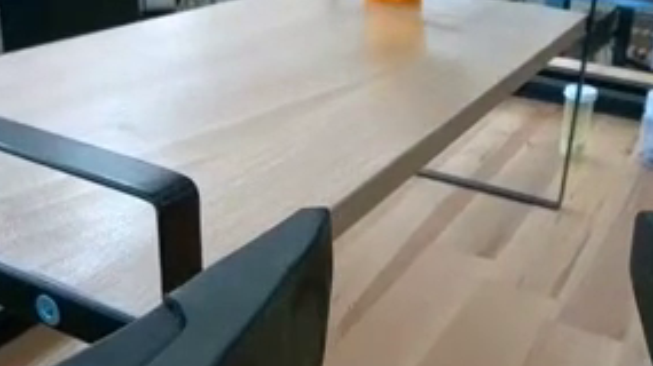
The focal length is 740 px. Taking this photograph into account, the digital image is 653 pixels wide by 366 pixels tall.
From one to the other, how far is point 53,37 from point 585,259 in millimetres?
3147

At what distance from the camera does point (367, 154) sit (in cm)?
25.4

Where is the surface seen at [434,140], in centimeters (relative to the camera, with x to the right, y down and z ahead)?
(4.1, -1.6, 27.5)

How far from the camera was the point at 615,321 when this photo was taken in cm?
41.0

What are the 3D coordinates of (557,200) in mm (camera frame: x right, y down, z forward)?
(175, 13, 546)

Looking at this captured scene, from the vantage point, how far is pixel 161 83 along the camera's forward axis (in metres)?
0.314

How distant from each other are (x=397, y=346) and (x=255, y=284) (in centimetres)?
32.5

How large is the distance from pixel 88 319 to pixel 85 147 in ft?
0.128

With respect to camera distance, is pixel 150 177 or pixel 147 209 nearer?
pixel 150 177

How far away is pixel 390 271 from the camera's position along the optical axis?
1.502 ft

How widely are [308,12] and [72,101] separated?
177 millimetres

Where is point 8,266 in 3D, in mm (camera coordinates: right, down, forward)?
(-74, 19, 188)

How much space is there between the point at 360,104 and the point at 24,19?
3.278 metres

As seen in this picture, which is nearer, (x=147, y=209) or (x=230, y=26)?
(x=147, y=209)

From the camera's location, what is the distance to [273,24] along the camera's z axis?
0.407m

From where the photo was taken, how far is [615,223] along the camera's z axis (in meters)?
0.513

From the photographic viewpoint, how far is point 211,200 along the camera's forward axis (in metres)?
0.222

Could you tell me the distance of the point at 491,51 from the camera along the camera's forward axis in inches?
14.80

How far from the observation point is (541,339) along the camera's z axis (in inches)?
15.60

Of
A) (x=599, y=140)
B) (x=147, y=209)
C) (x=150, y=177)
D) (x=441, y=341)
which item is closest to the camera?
(x=150, y=177)

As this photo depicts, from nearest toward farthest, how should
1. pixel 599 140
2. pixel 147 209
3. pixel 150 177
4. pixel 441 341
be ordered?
1. pixel 150 177
2. pixel 147 209
3. pixel 441 341
4. pixel 599 140

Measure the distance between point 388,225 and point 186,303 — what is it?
0.435 meters
